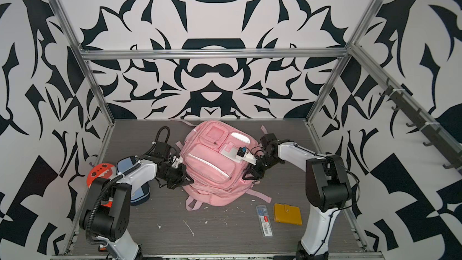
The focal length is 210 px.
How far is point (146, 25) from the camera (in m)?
0.878
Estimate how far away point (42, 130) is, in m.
0.747
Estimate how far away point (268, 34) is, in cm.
91.4
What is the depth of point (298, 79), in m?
1.093
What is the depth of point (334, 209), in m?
0.562
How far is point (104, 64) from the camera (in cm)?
101.7
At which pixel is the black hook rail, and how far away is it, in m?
(397, 98), 0.698 m
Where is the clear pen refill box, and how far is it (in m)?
(262, 210), 0.883 m
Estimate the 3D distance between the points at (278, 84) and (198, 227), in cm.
82.4
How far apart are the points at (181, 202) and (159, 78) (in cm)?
62.8
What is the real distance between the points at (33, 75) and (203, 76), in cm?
69.6
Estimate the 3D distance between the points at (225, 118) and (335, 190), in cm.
82.0
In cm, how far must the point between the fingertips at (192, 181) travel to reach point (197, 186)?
3.5
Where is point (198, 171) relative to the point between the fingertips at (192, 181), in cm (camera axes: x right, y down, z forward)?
2.2, -4.5, 0.7
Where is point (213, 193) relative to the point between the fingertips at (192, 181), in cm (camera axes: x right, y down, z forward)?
8.8, 4.5, -1.6
